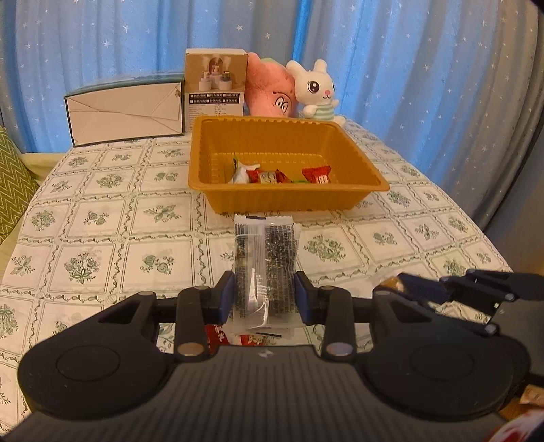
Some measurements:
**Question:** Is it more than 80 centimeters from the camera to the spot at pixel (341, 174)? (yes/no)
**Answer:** no

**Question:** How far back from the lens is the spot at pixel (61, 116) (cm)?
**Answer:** 76.8 centimeters

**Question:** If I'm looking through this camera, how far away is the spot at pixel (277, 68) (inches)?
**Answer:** 20.9 inches

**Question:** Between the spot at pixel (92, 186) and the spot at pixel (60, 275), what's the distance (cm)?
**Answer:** 17.7 centimeters

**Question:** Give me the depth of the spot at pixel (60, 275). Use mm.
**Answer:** 223 millimeters

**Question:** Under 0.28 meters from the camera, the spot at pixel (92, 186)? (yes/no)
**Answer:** no

